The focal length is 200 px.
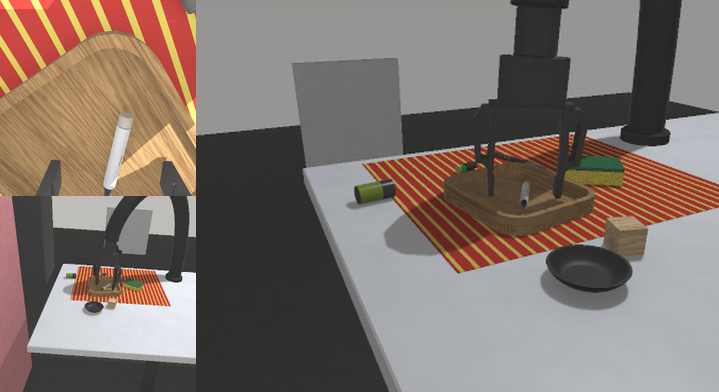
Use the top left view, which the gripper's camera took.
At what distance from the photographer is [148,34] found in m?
0.132

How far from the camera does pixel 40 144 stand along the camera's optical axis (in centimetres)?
16.7

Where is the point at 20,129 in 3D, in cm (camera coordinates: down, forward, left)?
(2.5, 16.3, 6.1)

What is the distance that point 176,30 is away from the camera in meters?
0.130

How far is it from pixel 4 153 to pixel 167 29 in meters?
0.159

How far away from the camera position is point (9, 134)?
0.165 meters

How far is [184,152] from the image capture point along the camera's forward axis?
0.534ft

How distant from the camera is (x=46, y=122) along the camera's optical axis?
15.9 cm

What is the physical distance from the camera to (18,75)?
5.85 inches

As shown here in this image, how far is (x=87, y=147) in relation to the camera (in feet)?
0.544

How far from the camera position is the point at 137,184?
0.178 metres

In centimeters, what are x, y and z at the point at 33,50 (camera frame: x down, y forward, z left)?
(-3.3, 14.1, 4.4)

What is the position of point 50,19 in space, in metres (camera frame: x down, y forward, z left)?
(-0.050, 0.132, 0.031)
